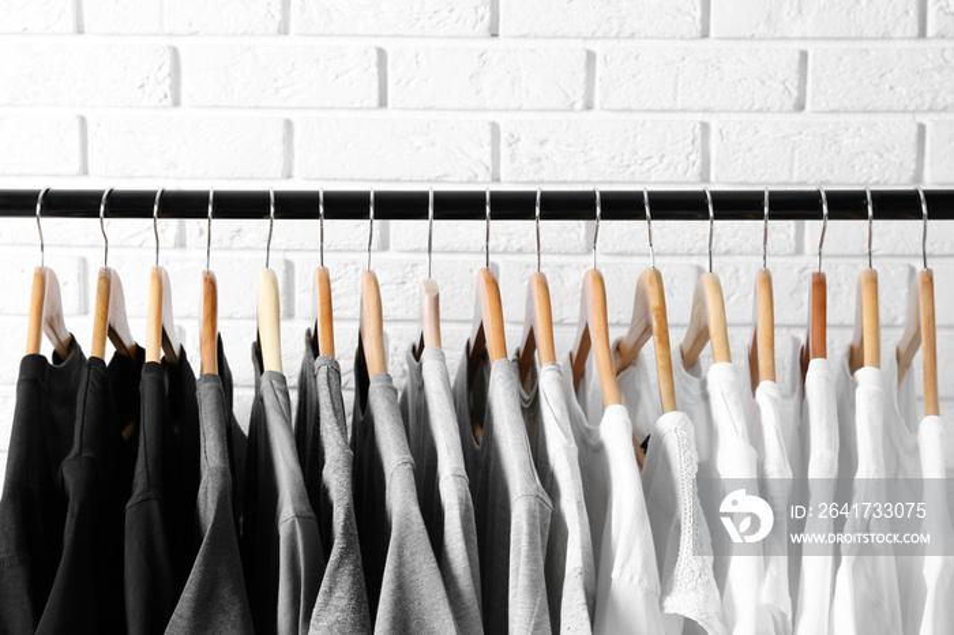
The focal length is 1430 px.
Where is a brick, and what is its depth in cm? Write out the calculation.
Location: (815, 151)
Endpoints: (712, 151), (919, 151)
Apparent span = 919 − 712 = 207 px
Physical span ≈ 21.2 cm
Depth = focal length × physical span ÷ apparent span = 1430 × 21.2 ÷ 207 = 146.5 cm
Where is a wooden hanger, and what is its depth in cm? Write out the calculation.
Location: (920, 330)
Endpoints: (920, 191), (926, 414)
Apparent span = √((926 − 920)² + (414 − 191)²) = 223 px
Physical span ≈ 17.8 cm
Depth = focal length × physical span ÷ apparent span = 1430 × 17.8 ÷ 223 = 114.1 cm
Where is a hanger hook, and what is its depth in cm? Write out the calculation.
Location: (429, 228)
Endpoints: (429, 278), (431, 188)
Apparent span = √((431 − 429)² + (278 − 188)²) = 90 px
Physical span ≈ 7.0 cm
Depth = focal length × physical span ÷ apparent span = 1430 × 7.0 ÷ 90 = 111.2 cm
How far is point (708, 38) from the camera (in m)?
1.45
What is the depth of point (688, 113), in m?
1.46
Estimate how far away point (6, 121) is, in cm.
144.2
